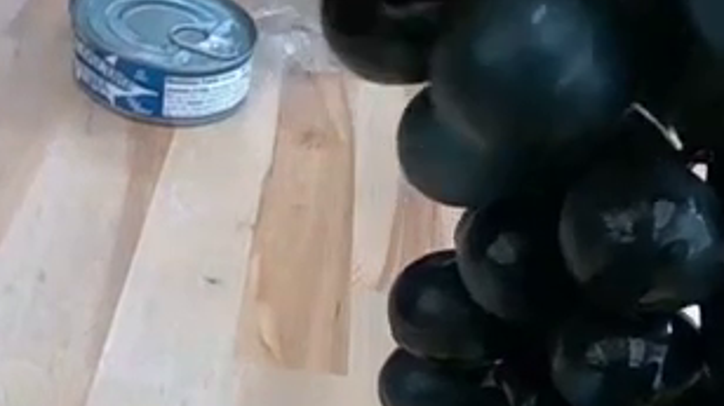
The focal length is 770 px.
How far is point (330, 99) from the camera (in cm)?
41.8
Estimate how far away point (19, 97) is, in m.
0.341
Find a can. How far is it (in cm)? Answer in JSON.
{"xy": [165, 34], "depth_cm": 35.8}
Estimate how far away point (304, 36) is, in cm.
45.8
